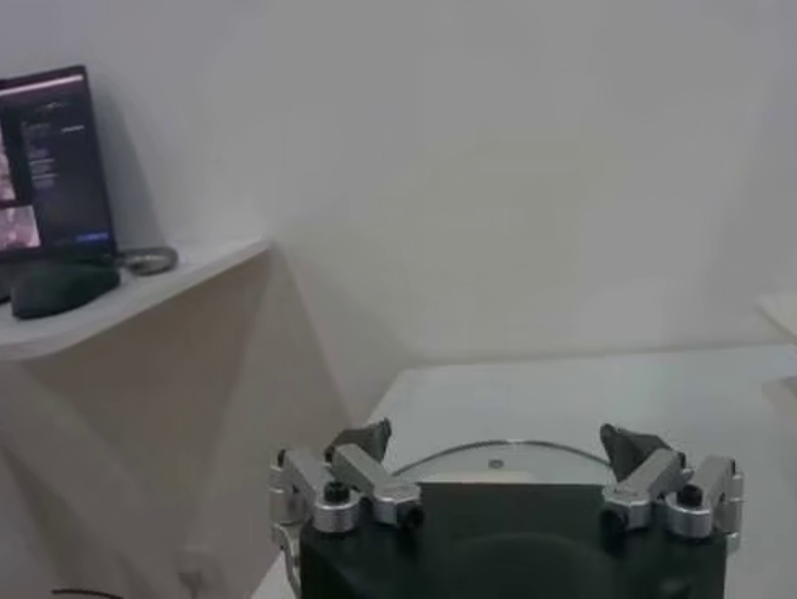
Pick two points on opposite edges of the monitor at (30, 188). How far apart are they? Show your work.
Real size ≈ 24.0 cm
Edge pixels: (22, 77), (35, 257)
Apparent size = sqrt((35 - 22)^2 + (257 - 77)^2) = 180 px
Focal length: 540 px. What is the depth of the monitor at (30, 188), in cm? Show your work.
Distance from the camera = focal length * real size / apparent size = 540 * 24.0 / 180 = 72.0 cm
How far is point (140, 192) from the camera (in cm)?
75.8
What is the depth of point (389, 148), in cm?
67.5
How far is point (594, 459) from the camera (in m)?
0.496
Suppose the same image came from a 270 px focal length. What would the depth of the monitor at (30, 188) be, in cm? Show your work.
Distance from the camera = focal length * real size / apparent size = 270 * 24.0 / 180 = 36.0 cm
